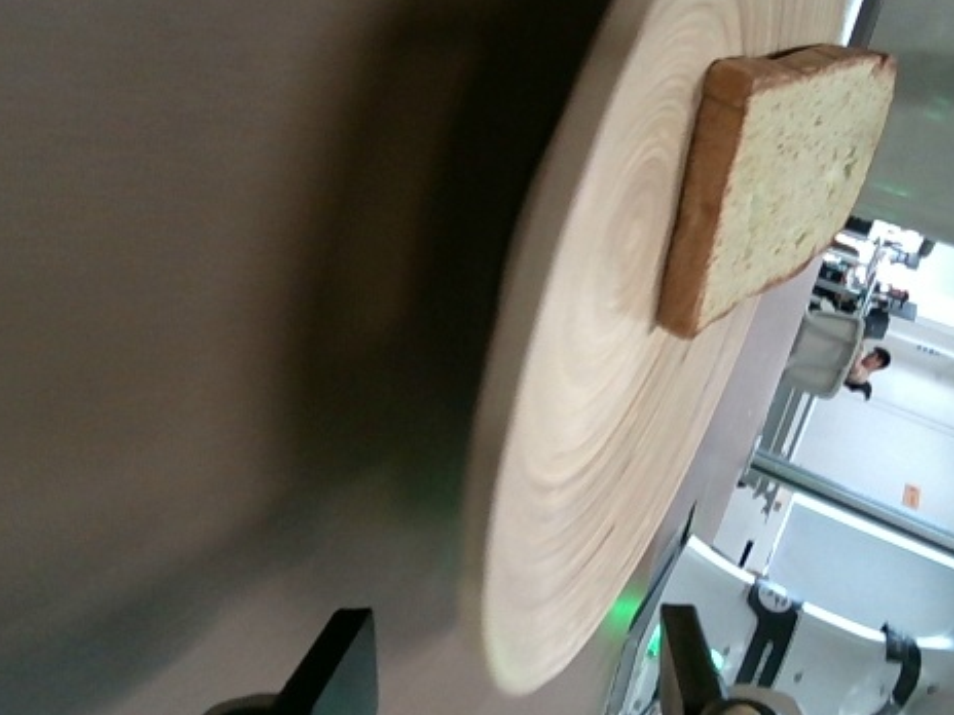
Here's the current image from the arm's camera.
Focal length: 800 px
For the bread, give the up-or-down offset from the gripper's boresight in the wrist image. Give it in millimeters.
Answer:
up by 124
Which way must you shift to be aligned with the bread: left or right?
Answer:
right
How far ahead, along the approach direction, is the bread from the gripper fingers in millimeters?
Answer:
99
